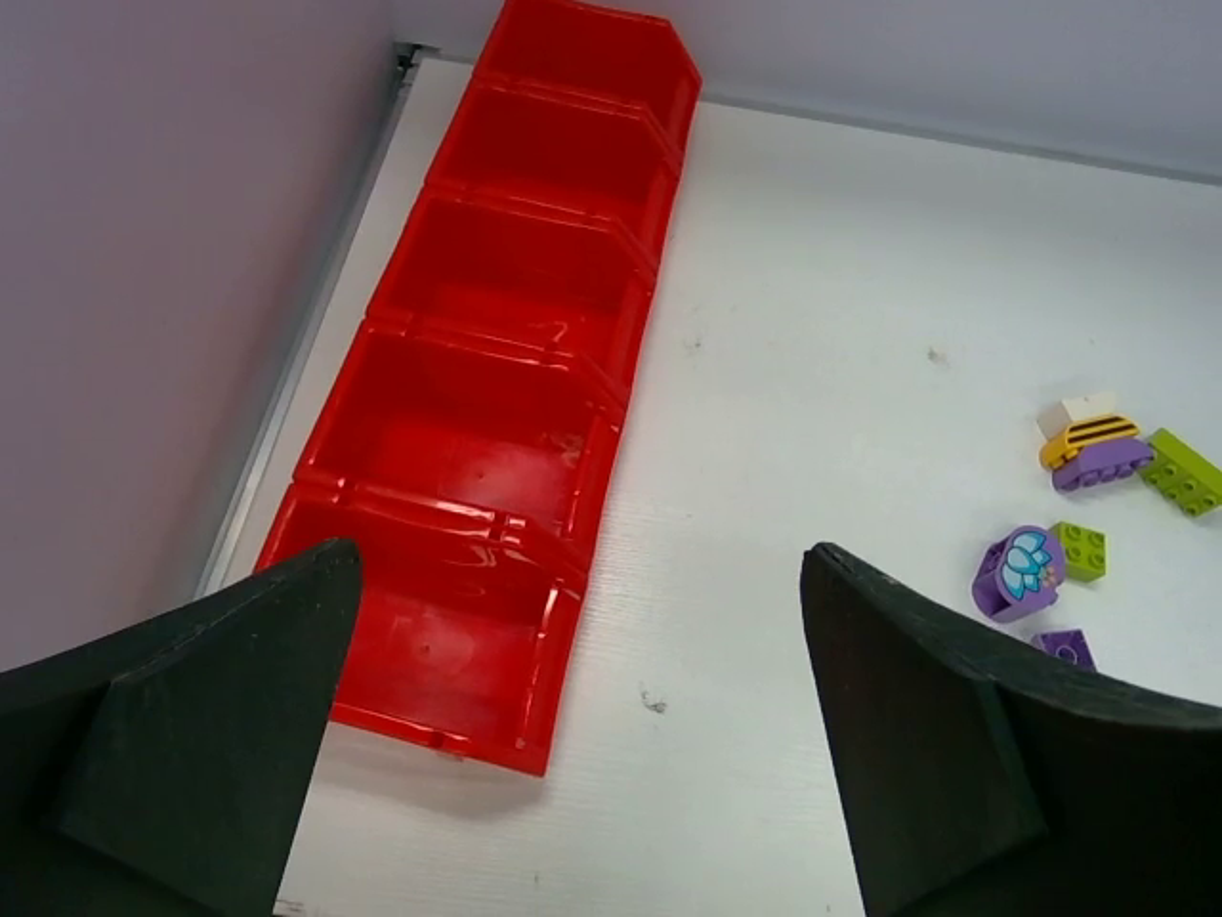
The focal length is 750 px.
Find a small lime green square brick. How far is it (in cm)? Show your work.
Pixel: (1083, 545)
Endpoints: (1078, 526), (1078, 579)
Size in the image = 579 - 526 = 53 px
True size: about 3.6 cm
Distance = focal length * true size / size in the image = 750 * 3.6 / 53 = 50.9 cm
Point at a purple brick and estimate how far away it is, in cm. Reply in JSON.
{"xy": [1114, 459], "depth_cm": 52.0}
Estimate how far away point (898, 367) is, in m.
0.58
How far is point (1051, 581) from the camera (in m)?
0.48
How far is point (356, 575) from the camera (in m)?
0.15
